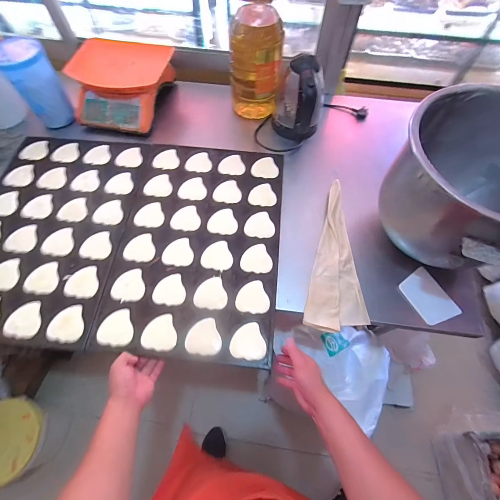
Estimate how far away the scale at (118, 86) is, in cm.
90.8
